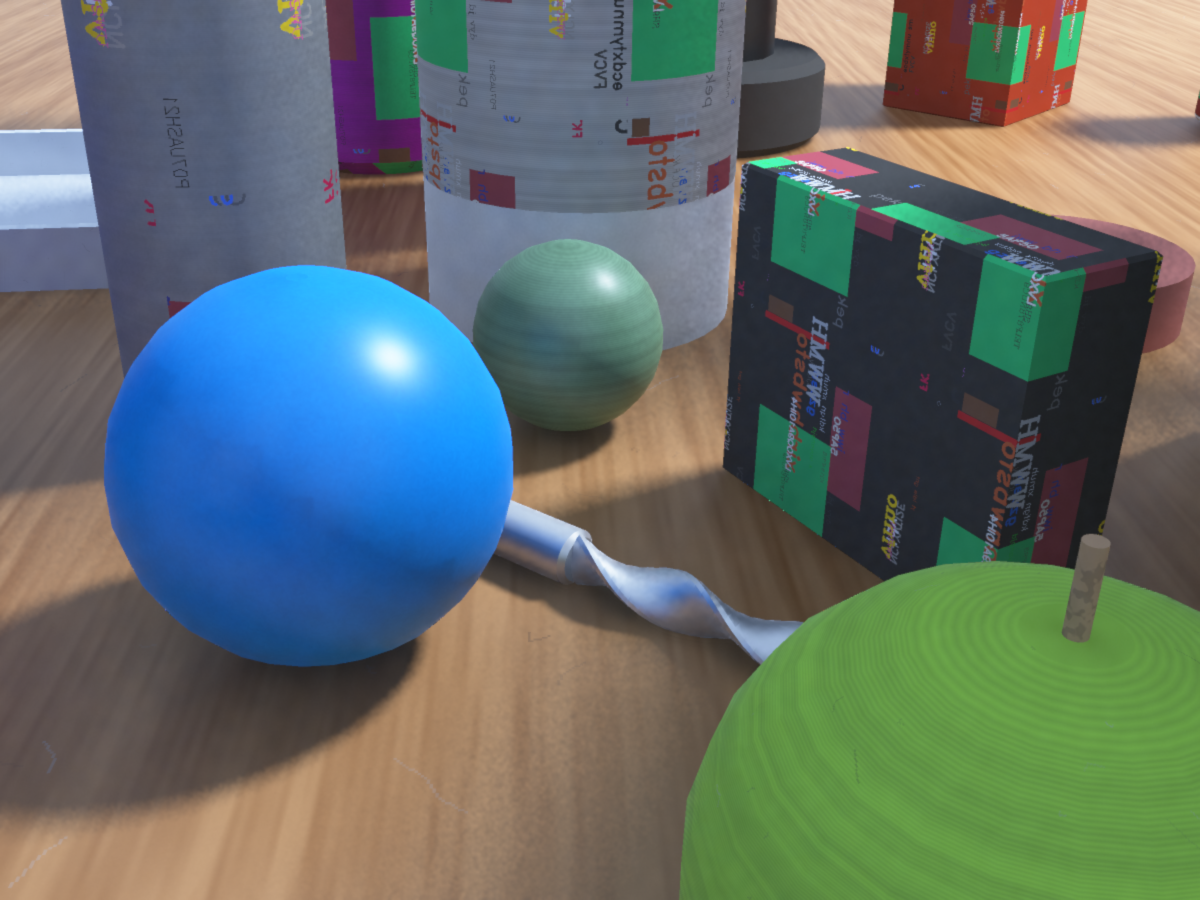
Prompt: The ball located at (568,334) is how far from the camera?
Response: 28.0 centimetres

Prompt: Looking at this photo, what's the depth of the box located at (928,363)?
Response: 22.5 centimetres

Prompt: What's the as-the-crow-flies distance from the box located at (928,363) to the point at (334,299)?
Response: 10.2 centimetres

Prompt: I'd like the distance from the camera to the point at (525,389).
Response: 28.6 centimetres

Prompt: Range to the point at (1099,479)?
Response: 22.8 centimetres

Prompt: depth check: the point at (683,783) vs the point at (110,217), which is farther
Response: The point at (110,217)

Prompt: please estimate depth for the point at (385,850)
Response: 18.5 centimetres

